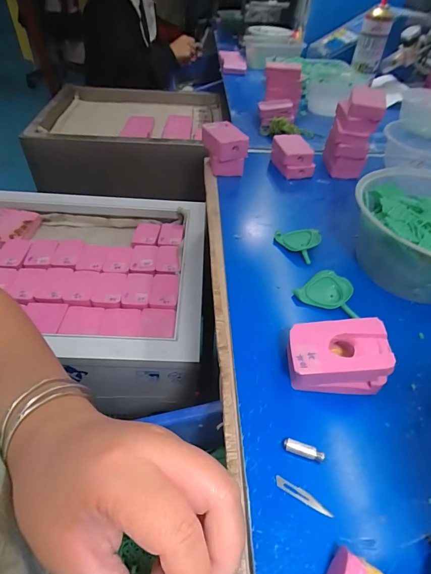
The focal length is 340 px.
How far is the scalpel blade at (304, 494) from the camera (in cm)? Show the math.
Endpoints: (275, 478), (333, 515)
True span ~ 4.4 cm
Span in the image = sqrt((333 - 275)**2 + (515 - 478)**2) = 69 px
Distance from the camera = focal length * true span / span in the image = 340 * 4.4 / 69 = 21.7 cm
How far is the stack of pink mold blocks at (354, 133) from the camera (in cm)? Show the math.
Endpoints: (369, 86), (333, 178)
True span ~ 14.5 cm
Span in the image = sqrt((369 - 333)**2 + (178 - 86)**2) = 99 px
Distance from the camera = focal length * true span / span in the image = 340 * 14.5 / 99 = 49.8 cm
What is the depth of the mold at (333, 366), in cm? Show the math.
Endpoints: (287, 355), (394, 356)
True span ~ 8.5 cm
Span in the image = sqrt((394 - 287)**2 + (356 - 355)**2) = 107 px
Distance from the camera = focal length * true span / span in the image = 340 * 8.5 / 107 = 27.0 cm
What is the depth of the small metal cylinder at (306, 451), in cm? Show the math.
Endpoints: (283, 442), (324, 458)
True span ~ 3.1 cm
Span in the image = sqrt((324 - 283)**2 + (458 - 442)**2) = 44 px
Distance from the camera = focal length * true span / span in the image = 340 * 3.1 / 44 = 24.0 cm
